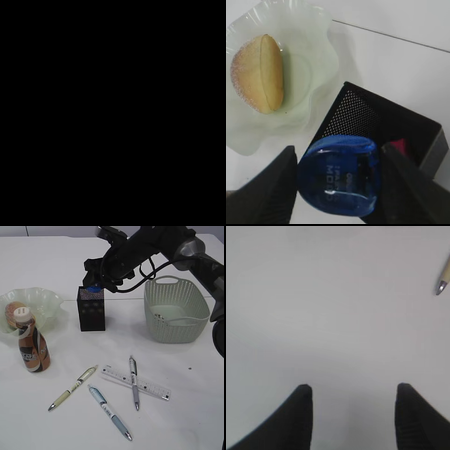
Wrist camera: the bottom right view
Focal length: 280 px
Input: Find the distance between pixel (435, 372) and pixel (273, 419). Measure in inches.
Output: Somewhere around 10.3 inches.
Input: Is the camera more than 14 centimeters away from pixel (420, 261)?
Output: yes
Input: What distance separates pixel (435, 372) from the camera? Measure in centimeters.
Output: 31.6 centimeters.
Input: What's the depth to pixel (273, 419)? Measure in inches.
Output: 3.6 inches or so.
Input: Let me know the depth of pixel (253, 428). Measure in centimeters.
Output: 30.0 centimeters, roughly.
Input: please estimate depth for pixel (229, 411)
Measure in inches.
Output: I'd estimate 11.8 inches.
